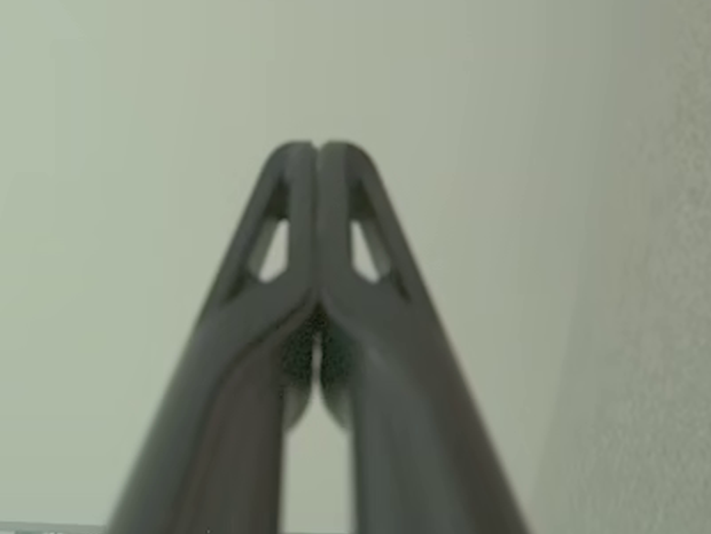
Please determine how far apart point x=623, y=494 and point x=623, y=380 are. [cm] Round it. Answer: Around 5 cm.
Please determine how far apart point x=142, y=139 and point x=16, y=80 are. [cm] Round it. Answer: Around 12 cm.
Please determine how far apart point x=644, y=240 and point x=476, y=190 are. [cm] Round it. Answer: Around 47 cm.
how about point x=644, y=240, is it farther than 20 cm from the camera
True or false? Answer: true
What distance separates point x=623, y=380 from the camera (cm)? Round it. Answer: 42 cm from the camera.
Range to point x=16, y=80 (cm)? Round it. Answer: That's 76 cm.
